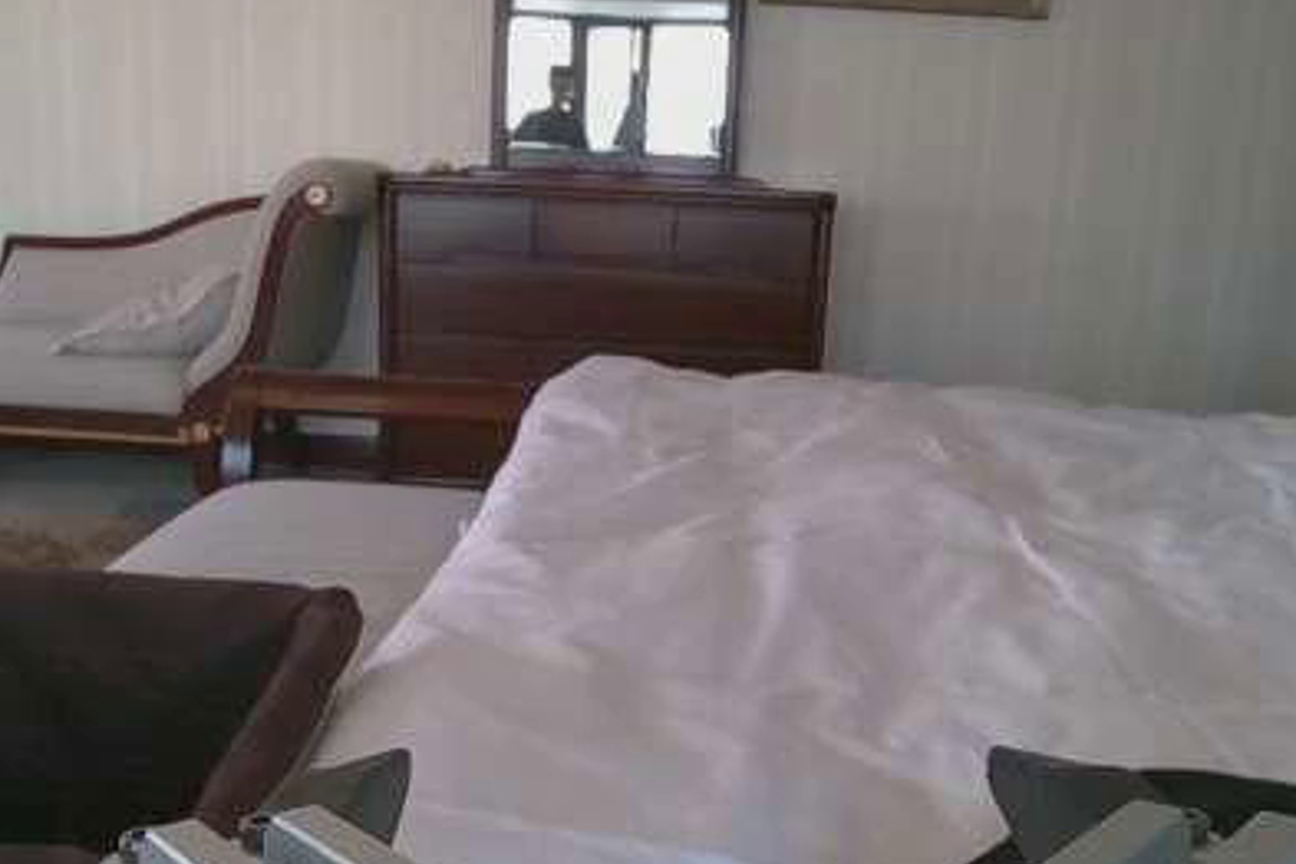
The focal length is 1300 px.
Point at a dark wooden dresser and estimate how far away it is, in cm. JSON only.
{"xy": [512, 272], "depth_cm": 321.2}
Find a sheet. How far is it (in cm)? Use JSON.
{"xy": [733, 634], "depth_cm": 79.3}
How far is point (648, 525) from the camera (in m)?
1.019
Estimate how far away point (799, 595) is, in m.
0.879
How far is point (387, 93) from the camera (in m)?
3.548
